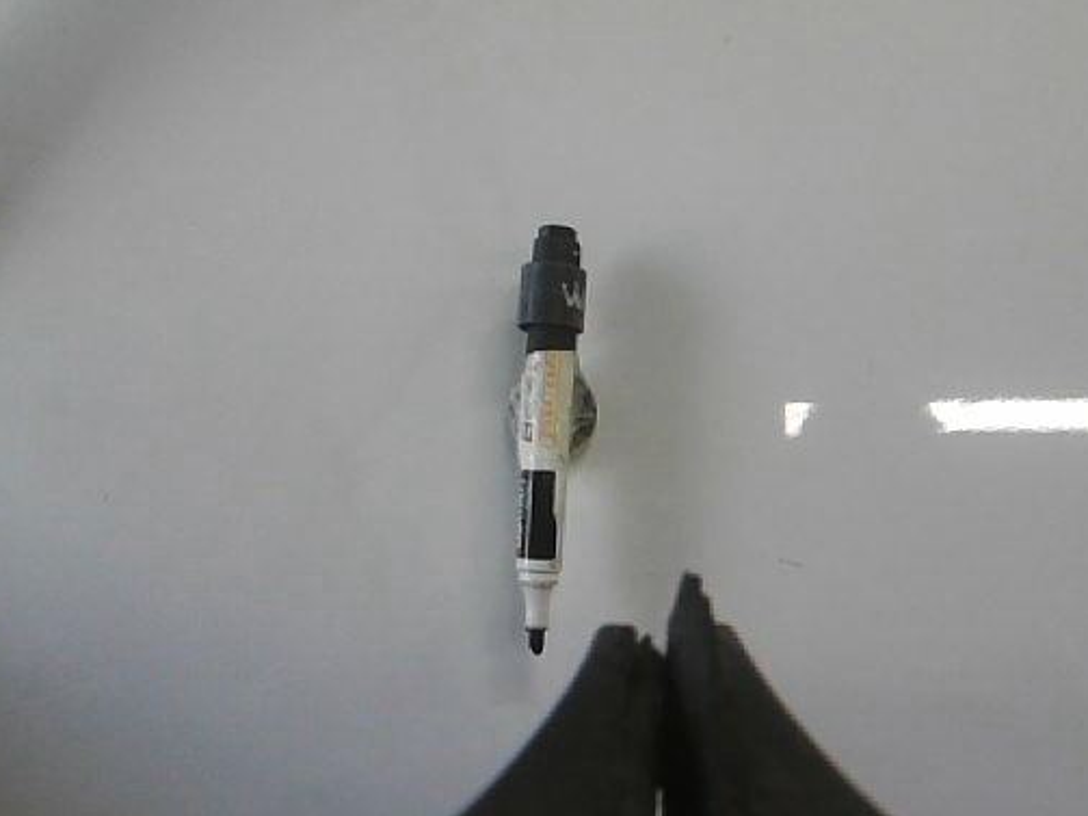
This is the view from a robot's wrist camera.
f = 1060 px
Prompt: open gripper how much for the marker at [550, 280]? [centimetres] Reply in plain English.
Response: The real width of the marker at [550, 280] is roughly 1.7 cm.

